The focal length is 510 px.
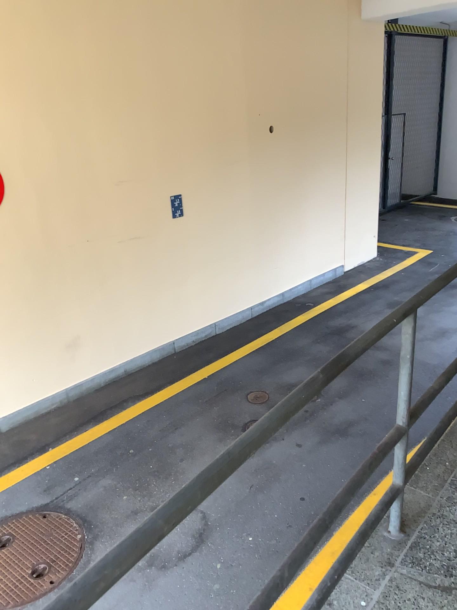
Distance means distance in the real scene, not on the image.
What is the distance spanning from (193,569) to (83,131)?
344 cm

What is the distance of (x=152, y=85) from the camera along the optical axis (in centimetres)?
468

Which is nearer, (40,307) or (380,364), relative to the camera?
(40,307)

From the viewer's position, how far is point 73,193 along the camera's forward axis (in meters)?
4.36

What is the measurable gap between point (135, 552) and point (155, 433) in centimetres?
353

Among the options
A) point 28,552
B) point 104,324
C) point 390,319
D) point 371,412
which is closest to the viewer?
point 390,319

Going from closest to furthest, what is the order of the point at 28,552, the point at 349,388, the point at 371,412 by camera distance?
the point at 28,552
the point at 371,412
the point at 349,388

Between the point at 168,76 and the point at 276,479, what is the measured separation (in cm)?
369

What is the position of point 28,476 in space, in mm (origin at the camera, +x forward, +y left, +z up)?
(3732, 1465, -1312)

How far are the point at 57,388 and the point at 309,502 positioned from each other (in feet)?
8.40

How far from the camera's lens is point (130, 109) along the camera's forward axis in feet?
15.0

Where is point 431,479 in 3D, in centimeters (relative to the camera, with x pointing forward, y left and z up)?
(213, -86, -76)

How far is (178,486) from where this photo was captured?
137 inches

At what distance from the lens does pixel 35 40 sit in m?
3.88

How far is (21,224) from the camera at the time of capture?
13.4 ft

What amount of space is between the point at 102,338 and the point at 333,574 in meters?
3.57

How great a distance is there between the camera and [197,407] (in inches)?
179

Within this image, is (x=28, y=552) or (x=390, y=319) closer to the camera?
(x=390, y=319)

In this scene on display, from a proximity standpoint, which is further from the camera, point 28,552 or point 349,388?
point 349,388

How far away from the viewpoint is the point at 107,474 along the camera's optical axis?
373cm

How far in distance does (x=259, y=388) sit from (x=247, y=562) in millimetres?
1881

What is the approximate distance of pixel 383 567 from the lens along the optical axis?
1.76 meters

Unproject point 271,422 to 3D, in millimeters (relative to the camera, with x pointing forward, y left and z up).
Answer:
(1000, -87, -243)
